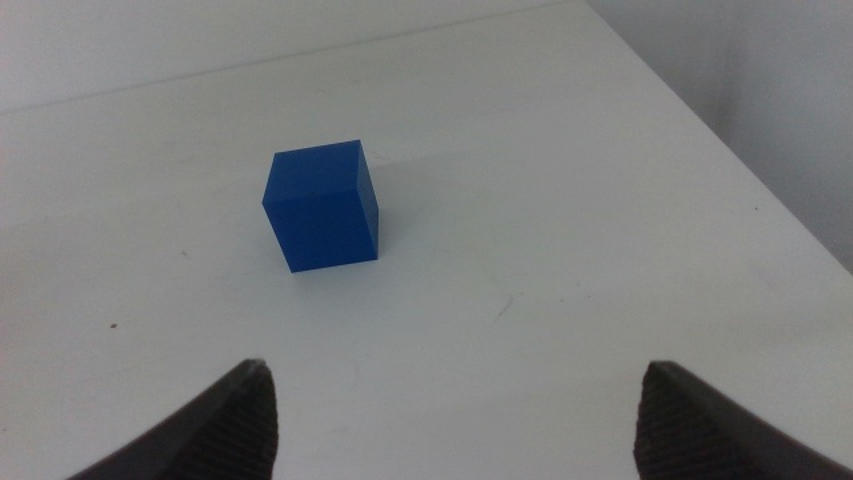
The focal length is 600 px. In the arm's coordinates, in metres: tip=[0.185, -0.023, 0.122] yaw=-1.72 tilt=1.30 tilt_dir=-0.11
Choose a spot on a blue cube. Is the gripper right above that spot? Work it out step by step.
Blue cube: pixel (321, 207)
Spot straight below the gripper: below the image
Offset right in the image ≈ -0.071 m
Offset up in the image ≈ 0.189 m
Image right, in the arm's axes = (cos(yaw), sin(yaw)) = (cos(-1.72), sin(-1.72)) = (-0.149, -0.989)
Image up, in the arm's axes = (-sin(yaw), cos(yaw)) = (0.989, -0.149)
Move = offset right × image right + offset up × image up = -0.071 × (-0.149, -0.989) + 0.189 × (0.989, -0.149) = (0.198, 0.042) m
New position = tip + move = (0.185, -0.023) + (0.198, 0.042) = (0.383, 0.019) m
Length of the move = √(0.198² + 0.042²) = 0.202 m
Lined up (within 0.02 m)? 0.202 ≥ 0.02, so no
